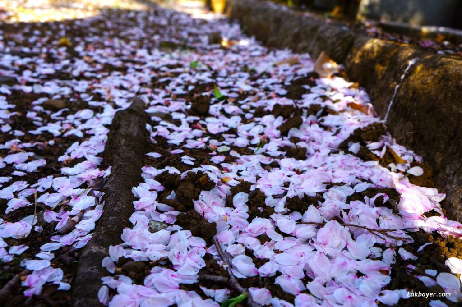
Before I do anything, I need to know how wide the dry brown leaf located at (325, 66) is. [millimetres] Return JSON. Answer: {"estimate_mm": 35}
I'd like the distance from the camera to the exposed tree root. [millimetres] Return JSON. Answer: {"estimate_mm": 384}
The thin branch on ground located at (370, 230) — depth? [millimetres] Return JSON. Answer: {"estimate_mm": 367}
